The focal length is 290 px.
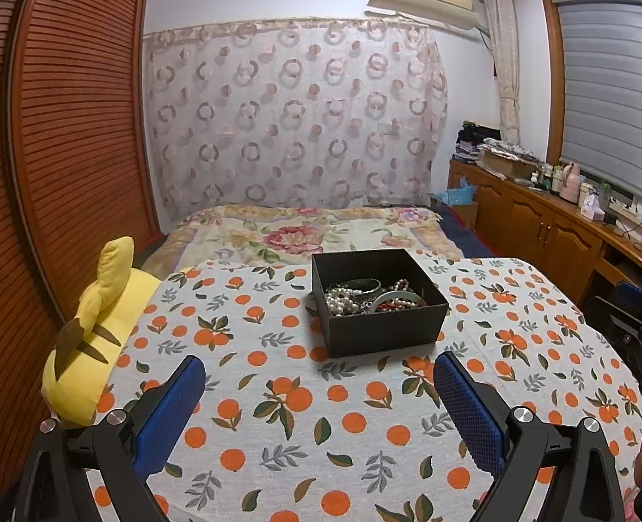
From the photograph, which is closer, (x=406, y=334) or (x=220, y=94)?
(x=406, y=334)

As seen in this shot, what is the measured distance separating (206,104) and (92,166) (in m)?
1.35

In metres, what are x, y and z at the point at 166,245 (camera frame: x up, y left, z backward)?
(0.070, 0.639, -1.053)

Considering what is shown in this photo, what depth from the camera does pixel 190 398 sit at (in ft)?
0.30

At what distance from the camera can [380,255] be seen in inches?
14.72

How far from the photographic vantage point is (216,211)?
1358mm

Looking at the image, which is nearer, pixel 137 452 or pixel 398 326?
pixel 137 452

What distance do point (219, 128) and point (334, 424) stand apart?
211.5 centimetres

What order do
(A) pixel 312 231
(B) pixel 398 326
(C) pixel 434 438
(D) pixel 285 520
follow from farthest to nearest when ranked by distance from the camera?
(A) pixel 312 231 > (B) pixel 398 326 > (C) pixel 434 438 > (D) pixel 285 520

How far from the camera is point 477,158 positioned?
184.2 centimetres

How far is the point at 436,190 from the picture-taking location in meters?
2.27

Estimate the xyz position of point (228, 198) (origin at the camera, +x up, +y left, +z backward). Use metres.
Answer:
(0.491, 0.720, -2.097)

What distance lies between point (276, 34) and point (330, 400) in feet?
7.33

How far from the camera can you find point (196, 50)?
4.970 feet

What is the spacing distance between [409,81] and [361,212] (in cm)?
126.0

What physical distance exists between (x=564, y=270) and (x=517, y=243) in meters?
0.39

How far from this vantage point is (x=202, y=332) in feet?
1.02

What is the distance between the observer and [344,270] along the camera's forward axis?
14.77 inches

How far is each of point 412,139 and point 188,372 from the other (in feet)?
7.50

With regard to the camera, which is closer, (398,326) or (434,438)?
(434,438)

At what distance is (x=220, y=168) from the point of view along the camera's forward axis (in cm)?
198.0

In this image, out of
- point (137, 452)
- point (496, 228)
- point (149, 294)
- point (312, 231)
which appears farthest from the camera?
point (496, 228)

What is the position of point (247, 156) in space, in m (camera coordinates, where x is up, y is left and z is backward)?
(0.779, 0.544, -1.974)
